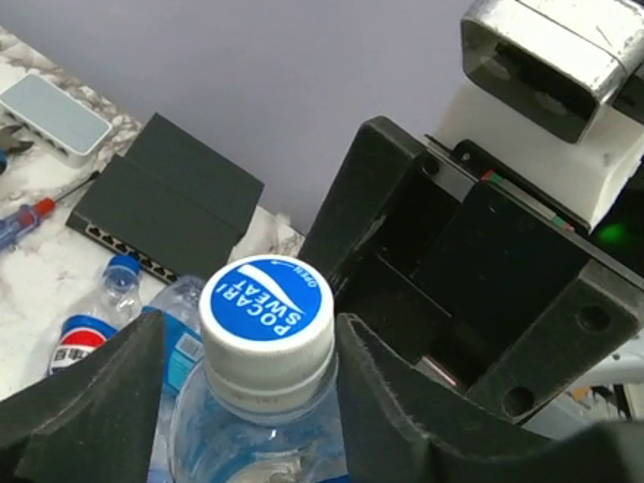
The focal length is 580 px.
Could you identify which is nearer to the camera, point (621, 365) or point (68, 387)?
point (68, 387)

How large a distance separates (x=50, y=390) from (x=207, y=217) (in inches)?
21.22

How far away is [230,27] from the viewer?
2.088 feet

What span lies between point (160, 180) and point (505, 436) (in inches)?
22.78

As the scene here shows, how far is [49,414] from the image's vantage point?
0.260 ft

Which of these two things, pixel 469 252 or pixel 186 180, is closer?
pixel 469 252

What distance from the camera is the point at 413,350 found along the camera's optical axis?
213mm

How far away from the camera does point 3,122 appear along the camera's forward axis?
55.4cm

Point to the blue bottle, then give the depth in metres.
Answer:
(267, 482), 0.133 metres

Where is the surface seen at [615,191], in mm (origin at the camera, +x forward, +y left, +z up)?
(177, -87, 15)

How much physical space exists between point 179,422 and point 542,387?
105 millimetres

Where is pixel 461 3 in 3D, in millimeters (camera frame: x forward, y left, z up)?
(585, -138, 236)

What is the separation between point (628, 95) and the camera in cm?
14.6

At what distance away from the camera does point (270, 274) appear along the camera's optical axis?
0.424 feet

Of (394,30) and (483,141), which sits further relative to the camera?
(394,30)

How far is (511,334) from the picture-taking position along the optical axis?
190mm

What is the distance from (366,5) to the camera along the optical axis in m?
0.60

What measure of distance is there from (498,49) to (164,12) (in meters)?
0.57
